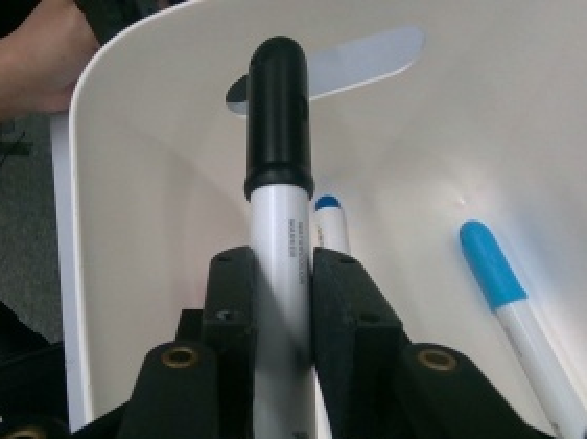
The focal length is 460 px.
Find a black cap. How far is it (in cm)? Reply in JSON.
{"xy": [276, 157], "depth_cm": 11.1}
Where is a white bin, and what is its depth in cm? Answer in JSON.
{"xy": [138, 189], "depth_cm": 17.7}
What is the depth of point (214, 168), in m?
0.226
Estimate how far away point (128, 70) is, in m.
0.156
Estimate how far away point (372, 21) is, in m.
0.170
